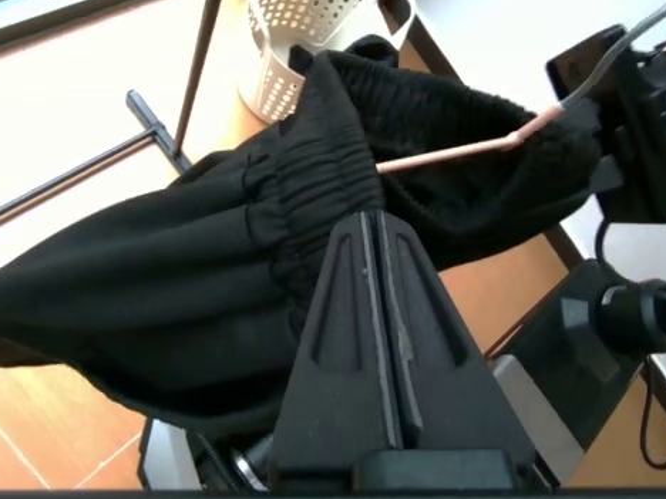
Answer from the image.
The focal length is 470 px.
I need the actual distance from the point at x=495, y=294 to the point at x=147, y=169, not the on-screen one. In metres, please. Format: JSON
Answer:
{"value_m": 1.18}
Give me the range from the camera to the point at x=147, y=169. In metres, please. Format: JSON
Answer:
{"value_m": 1.22}
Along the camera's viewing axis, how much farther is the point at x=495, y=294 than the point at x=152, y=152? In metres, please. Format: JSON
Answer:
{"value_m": 0.38}
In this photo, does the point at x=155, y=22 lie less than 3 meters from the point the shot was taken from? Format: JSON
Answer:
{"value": true}
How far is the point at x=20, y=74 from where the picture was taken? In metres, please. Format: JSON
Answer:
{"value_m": 1.15}
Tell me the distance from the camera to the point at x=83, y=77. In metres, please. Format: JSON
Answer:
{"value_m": 1.21}
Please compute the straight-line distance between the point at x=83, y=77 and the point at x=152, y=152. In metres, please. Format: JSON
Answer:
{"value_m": 0.26}
